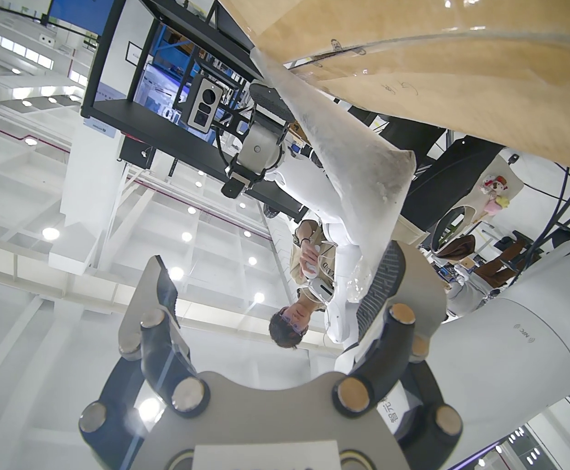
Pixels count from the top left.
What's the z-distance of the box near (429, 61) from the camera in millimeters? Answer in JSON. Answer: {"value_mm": 96}
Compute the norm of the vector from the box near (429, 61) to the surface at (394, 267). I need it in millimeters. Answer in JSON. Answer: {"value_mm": 98}
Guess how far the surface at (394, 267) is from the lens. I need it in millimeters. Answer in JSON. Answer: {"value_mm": 93}
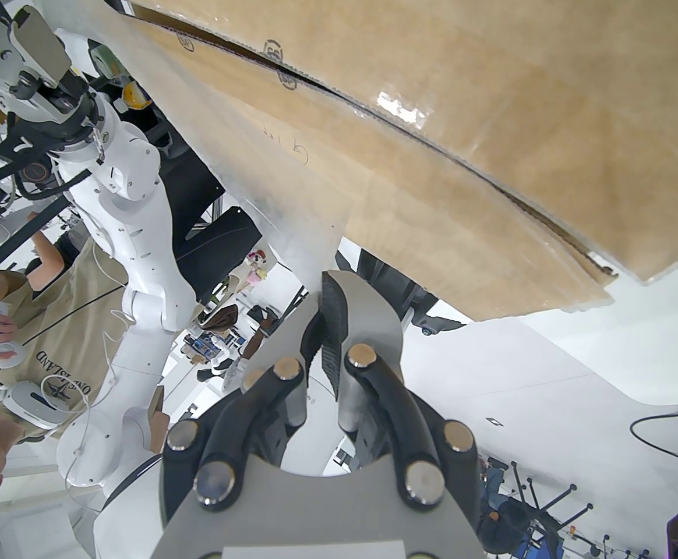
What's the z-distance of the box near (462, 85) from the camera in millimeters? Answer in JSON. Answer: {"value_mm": 75}
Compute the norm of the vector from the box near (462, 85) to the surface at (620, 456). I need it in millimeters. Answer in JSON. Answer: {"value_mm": 2777}
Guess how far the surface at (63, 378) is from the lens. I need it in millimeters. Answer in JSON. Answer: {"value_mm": 682}
